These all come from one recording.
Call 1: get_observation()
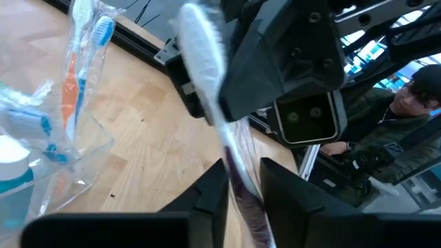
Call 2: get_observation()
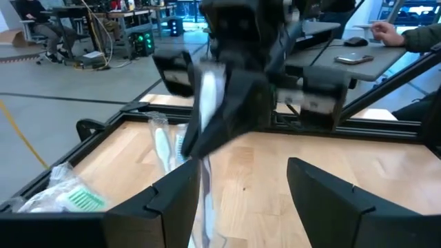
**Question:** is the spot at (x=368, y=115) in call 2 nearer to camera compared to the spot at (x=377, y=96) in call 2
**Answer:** no

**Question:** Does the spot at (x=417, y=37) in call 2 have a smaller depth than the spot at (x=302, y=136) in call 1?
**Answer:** no

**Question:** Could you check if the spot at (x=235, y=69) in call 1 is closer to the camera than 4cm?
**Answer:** no

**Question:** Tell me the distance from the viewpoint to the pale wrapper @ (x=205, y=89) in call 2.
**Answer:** 17.4cm

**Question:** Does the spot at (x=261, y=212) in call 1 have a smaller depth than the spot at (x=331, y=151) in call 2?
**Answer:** yes

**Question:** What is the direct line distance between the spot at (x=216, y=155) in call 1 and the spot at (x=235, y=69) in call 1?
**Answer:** 34.0cm

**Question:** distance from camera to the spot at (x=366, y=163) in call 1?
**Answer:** 67.5cm

